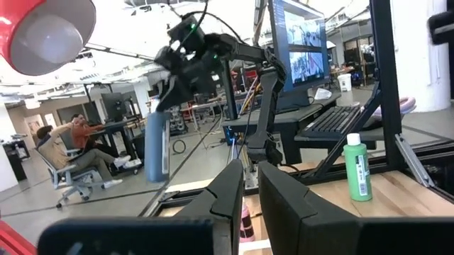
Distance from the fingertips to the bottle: 36.0 cm.
